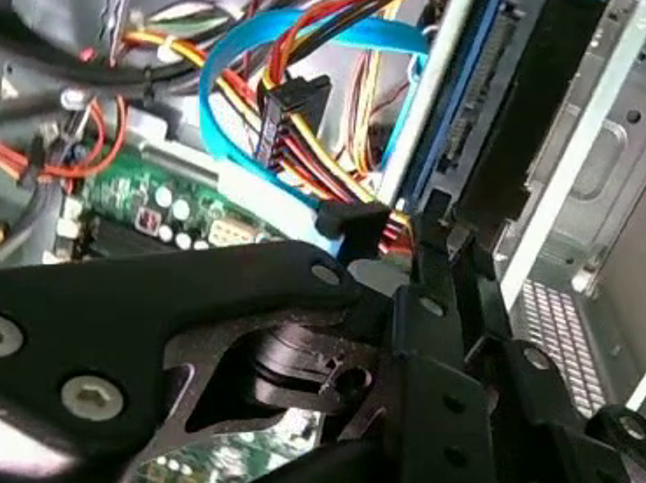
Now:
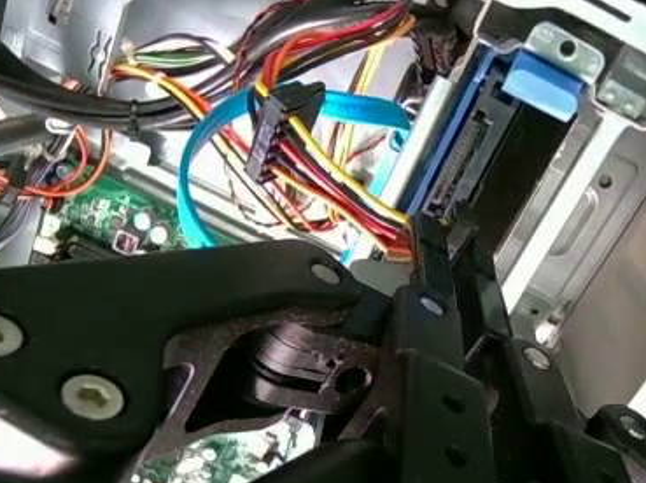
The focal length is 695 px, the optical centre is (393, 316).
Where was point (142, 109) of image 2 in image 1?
[156, 74]
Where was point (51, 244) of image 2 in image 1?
[75, 227]
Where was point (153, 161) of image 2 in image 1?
[170, 136]
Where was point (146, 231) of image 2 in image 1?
[168, 207]
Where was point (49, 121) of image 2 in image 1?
[64, 96]
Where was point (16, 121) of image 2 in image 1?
[32, 100]
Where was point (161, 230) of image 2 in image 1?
[184, 204]
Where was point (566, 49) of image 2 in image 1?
out of view
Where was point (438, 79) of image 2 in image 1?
out of view
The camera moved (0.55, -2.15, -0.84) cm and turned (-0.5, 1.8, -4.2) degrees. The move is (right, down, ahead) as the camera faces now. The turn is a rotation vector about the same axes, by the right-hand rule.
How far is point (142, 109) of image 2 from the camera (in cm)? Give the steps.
Same point in image 1: (156, 74)
Lens distortion: small
With the camera's turn undone = (156, 74) rotated by (0.5, -1.8, 4.2) degrees = (150, 47)
Shift in y = 47 − 109 = -62 px
Pixels from centre = 47 − 316 = -269 px
Depth = (focal length × move down − pixels from centre × move ahead) ÷ shift = (695 × (-2.15) − (-269) × (-0.84)) ÷ (-62) = (-1494.25 − 225.96) ÷ (-62) = -1720.21 ÷ (-62) = 27.7 cm
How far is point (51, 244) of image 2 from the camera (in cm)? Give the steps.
Same point in image 1: (75, 227)
Lens distortion: small
With the camera's turn undone = (75, 227) rotated by (0.5, -1.8, 4.2) degrees = (56, 195)
Shift in y = 195 − 244 = -49 px
Pixels from centre = 195 − 316 = -121 px
Depth = (focal length × move down − pixels from centre × move ahead) ÷ shift = (695 × (-2.15) − (-121) × (-0.84)) ÷ (-49) = (-1494.25 − 101.64) ÷ (-49) = -1595.89 ÷ (-49) = 32.6 cm
